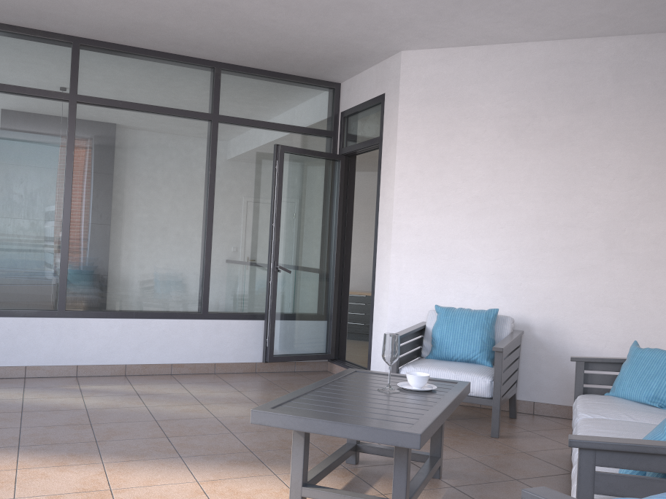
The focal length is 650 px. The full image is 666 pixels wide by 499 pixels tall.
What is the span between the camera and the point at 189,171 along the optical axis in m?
5.94

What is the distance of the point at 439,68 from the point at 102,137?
294cm

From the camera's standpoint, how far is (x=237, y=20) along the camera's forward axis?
195 inches

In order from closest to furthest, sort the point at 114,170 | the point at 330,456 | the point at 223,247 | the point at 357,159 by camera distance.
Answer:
1. the point at 330,456
2. the point at 114,170
3. the point at 223,247
4. the point at 357,159

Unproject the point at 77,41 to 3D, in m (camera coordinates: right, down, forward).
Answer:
(-2.18, -1.77, 5.51)

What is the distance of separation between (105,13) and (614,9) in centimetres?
368

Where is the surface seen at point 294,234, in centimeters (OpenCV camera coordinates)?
(-36, -14, 611)

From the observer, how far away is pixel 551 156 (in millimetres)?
5024

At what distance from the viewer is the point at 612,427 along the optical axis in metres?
2.93

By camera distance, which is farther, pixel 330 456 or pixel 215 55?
pixel 215 55

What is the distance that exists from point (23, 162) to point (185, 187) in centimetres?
135

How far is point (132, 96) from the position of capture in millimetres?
5729

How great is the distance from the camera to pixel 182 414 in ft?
14.4

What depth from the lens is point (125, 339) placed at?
5654mm

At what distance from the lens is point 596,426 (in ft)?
9.74

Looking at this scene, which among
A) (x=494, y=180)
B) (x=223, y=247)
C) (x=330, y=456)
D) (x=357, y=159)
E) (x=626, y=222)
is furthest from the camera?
(x=357, y=159)

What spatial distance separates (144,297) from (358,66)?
113 inches

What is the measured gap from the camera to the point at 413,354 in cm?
499

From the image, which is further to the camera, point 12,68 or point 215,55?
point 215,55

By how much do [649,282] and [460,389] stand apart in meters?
2.22

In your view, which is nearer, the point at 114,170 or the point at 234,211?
the point at 114,170

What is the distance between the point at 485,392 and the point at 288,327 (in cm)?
231

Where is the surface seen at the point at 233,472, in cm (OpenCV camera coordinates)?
(-51, 114, 327)
